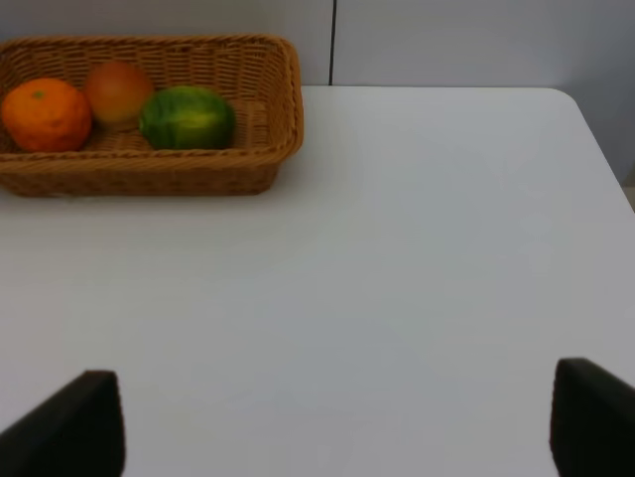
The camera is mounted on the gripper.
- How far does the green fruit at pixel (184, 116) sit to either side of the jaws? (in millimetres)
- left by 118 mm
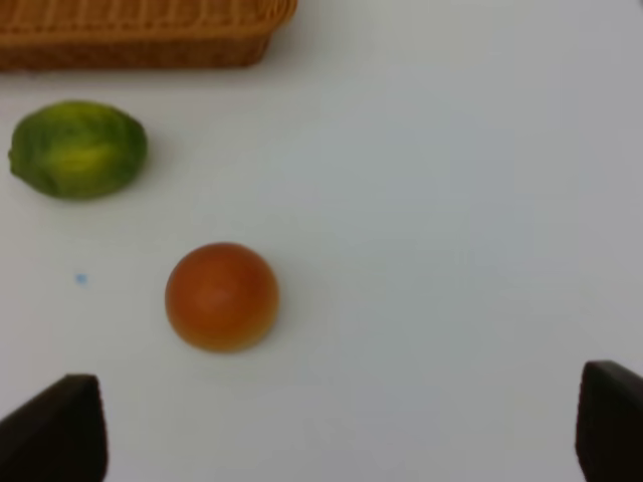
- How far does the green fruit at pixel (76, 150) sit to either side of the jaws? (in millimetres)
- left by 152 mm
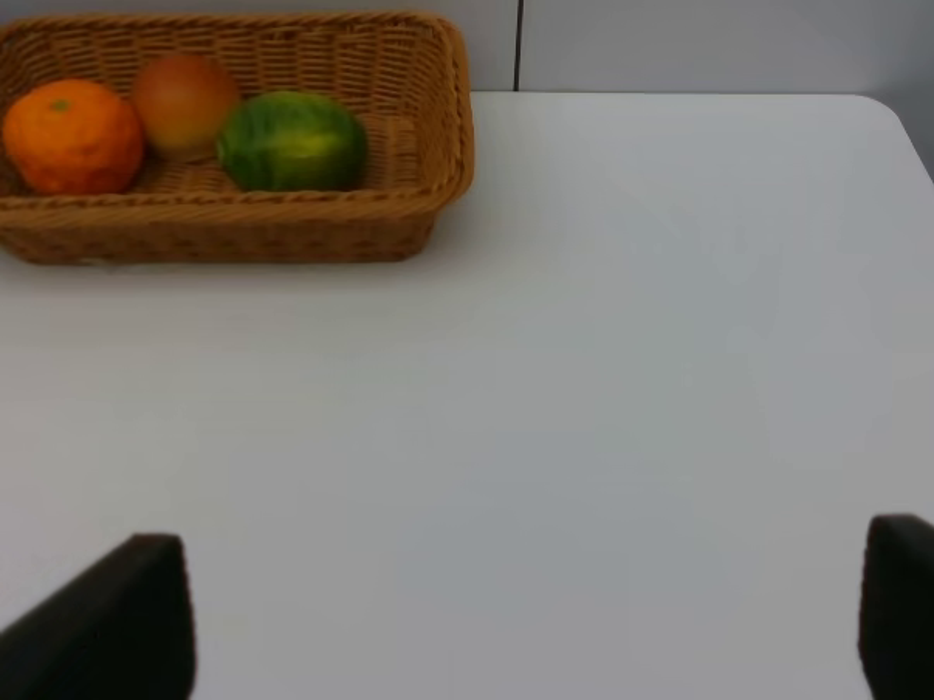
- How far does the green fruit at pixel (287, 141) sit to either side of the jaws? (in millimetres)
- left by 118 mm
